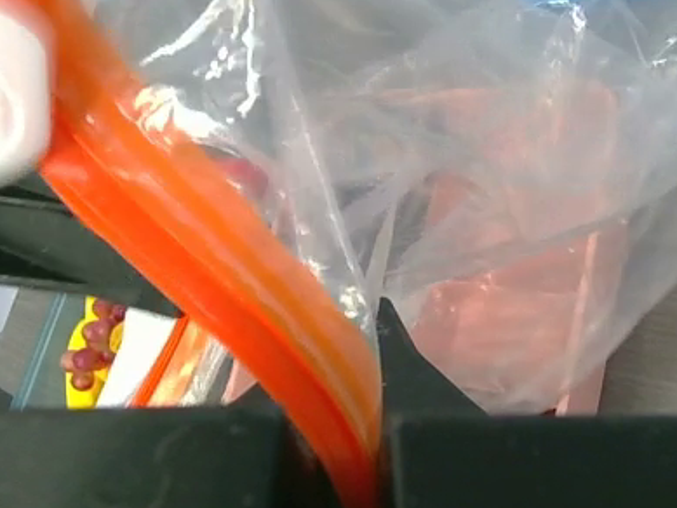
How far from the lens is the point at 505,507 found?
32 mm

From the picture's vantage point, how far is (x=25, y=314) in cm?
83.3

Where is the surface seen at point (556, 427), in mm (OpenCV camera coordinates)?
(11, 9, 35)

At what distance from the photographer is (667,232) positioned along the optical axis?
1.316 feet

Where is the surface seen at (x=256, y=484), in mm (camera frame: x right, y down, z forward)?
(-5, 13, 39)

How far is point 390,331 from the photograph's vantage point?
116mm

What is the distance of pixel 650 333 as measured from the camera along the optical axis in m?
0.400

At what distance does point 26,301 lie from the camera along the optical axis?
2.752 ft

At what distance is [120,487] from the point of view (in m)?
0.034

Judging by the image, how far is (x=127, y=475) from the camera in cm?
3.4

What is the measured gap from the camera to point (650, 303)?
1.324ft

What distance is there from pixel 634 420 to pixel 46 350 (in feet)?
2.705

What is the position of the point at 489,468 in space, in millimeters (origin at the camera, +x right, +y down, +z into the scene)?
(7, 10, 33)
